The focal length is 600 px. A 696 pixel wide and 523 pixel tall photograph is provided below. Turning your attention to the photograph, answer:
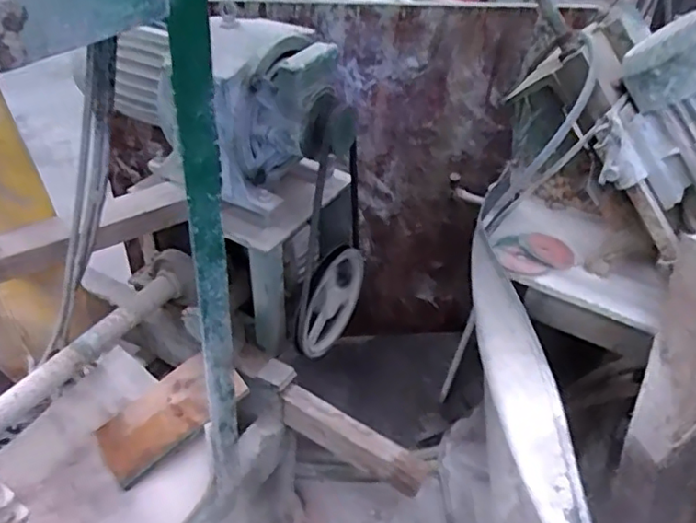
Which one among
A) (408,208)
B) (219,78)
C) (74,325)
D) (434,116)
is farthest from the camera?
(408,208)

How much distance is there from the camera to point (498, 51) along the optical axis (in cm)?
121.6

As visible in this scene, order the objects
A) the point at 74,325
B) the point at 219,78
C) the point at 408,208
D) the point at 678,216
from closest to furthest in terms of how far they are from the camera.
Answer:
the point at 219,78 → the point at 678,216 → the point at 74,325 → the point at 408,208

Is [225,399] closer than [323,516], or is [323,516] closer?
[225,399]

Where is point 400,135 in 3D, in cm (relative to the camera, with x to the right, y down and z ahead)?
(11.4, -27.3, 131.7)

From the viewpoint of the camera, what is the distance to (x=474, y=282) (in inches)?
38.01

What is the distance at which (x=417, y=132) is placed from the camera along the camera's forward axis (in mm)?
1286

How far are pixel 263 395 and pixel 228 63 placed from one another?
54.6 centimetres

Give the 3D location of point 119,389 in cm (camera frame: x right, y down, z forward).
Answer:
(-41.0, 22.9, 106.8)

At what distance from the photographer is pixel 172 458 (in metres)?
0.954

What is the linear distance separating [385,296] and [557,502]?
1012 millimetres

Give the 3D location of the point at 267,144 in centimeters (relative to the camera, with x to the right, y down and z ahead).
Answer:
(-11.7, -17.0, 87.0)

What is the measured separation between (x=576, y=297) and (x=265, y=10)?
0.707 metres

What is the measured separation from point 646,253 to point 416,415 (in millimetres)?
872

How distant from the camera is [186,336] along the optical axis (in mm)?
1095

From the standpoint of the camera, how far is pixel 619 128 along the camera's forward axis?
0.784 meters

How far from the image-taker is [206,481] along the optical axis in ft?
3.105

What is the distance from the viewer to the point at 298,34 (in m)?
0.873

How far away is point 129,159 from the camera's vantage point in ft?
4.066

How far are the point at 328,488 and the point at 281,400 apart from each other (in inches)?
19.41

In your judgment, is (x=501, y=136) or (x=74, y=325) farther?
(x=501, y=136)

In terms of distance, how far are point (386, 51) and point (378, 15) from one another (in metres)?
0.081

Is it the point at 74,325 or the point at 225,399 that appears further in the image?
the point at 74,325
